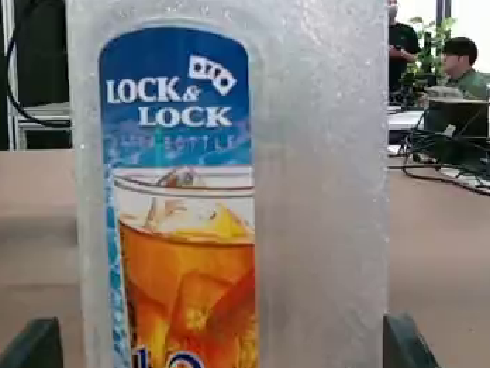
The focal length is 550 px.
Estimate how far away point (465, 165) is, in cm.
96.9
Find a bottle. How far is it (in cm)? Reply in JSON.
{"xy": [228, 20], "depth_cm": 11.7}
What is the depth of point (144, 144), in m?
0.122
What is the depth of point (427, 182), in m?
0.862
